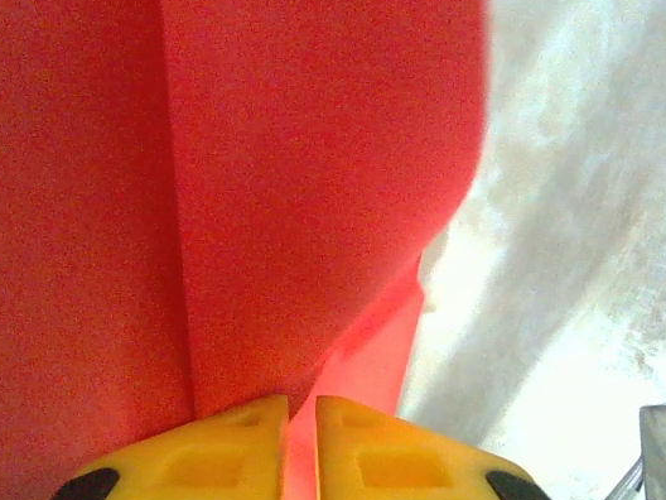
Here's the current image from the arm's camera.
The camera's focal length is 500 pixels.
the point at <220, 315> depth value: 3.0 inches
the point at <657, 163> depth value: 8.5 inches
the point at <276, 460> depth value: 2.7 inches
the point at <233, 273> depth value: 3.0 inches
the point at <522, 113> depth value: 4.7 inches
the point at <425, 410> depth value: 5.5 inches
